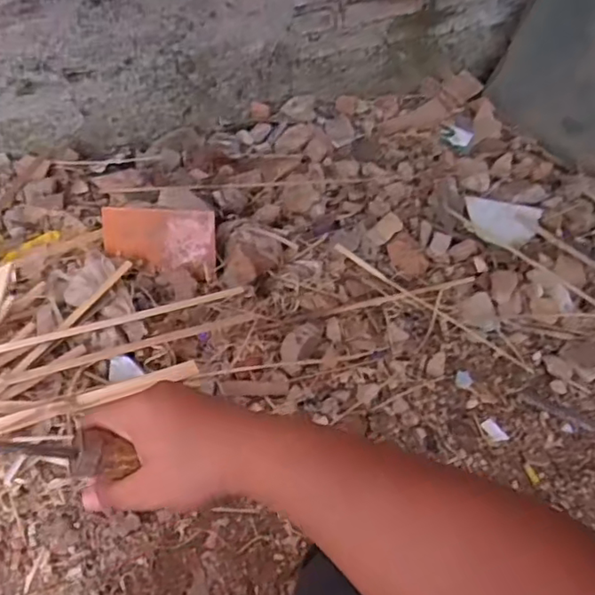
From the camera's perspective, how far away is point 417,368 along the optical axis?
1038 mm

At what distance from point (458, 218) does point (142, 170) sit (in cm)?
68.1

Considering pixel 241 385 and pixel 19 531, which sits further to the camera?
pixel 241 385

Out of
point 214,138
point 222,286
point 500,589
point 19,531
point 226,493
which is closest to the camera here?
point 500,589

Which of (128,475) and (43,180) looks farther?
(43,180)

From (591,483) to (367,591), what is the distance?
0.711 metres

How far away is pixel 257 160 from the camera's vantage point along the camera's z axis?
4.652 ft

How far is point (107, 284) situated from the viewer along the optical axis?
39.70 inches

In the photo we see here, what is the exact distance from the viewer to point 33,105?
4.094ft

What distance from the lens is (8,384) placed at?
2.852ft

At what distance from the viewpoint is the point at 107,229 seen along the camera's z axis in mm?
1076

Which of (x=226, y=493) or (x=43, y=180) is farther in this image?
(x=43, y=180)

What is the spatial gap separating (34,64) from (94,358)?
2.126ft

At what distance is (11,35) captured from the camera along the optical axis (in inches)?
45.16

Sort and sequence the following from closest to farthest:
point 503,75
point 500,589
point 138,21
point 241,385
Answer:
point 500,589, point 241,385, point 138,21, point 503,75

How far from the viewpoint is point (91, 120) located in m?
1.316

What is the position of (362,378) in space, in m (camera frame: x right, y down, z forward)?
(0.109, 0.136, 1.014)

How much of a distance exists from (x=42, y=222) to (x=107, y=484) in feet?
2.927

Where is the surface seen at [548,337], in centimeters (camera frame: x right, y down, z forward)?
(45.2, 7.1, 109.6)

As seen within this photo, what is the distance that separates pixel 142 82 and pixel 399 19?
2.104ft

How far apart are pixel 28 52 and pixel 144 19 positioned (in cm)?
23.3

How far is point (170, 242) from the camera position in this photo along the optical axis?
1.064 metres

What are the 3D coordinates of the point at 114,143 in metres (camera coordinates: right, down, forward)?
(-0.413, -0.347, 1.369)
